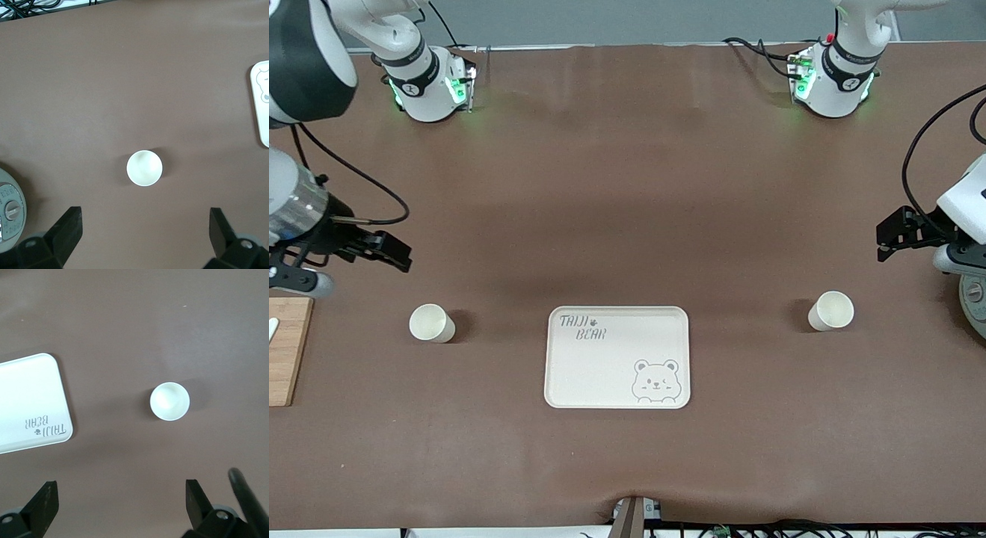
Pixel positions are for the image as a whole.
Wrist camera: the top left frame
[request] Left/right offset of the cup seen at (144, 167) with respect to the end effector?
a. right 28 millimetres b. left 28 millimetres
[reply] b
[request] How far is the cup seen at (144, 167) from where the picture was taken?
a. 544 millimetres b. 299 millimetres c. 91 millimetres d. 165 millimetres
[reply] a
